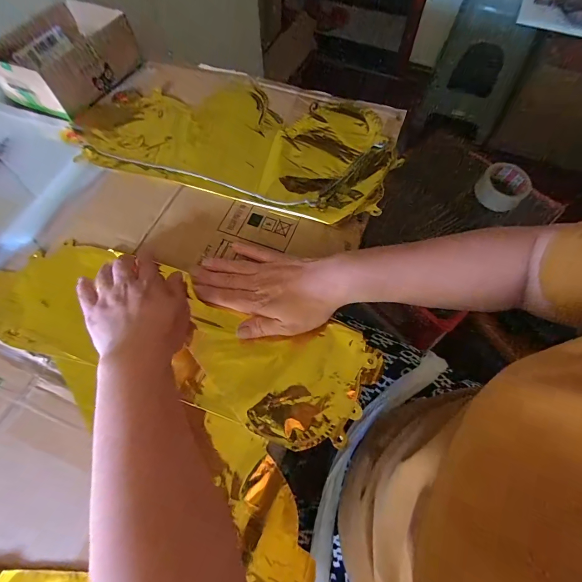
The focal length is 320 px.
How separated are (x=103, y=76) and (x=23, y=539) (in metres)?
0.61

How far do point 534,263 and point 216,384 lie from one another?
0.31 metres

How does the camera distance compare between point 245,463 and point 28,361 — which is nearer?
point 245,463

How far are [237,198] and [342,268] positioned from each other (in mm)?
192

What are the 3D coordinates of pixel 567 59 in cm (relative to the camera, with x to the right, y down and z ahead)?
(103.0, -85.9, 119.2)

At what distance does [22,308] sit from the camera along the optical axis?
36.1cm

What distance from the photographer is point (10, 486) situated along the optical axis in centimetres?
27.8

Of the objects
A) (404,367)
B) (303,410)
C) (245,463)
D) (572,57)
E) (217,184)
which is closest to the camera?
(245,463)

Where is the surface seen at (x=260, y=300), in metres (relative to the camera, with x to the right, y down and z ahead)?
(-0.031, 0.010, 0.333)

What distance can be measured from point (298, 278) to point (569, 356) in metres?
0.22

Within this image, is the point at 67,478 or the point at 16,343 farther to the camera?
the point at 16,343

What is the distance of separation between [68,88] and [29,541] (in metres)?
0.57

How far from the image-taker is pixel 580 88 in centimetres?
124.4

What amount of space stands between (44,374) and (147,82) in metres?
0.48

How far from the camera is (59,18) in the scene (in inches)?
21.99

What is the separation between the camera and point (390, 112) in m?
0.50

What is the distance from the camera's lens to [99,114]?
1.670 ft

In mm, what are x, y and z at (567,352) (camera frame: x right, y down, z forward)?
(174, 39, 200)

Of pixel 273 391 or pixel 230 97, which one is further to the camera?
pixel 230 97

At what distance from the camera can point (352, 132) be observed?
18.75 inches

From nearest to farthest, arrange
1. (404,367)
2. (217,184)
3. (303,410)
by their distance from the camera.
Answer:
(303,410), (217,184), (404,367)

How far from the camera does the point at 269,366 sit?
13.02 inches

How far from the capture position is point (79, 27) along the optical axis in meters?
0.57
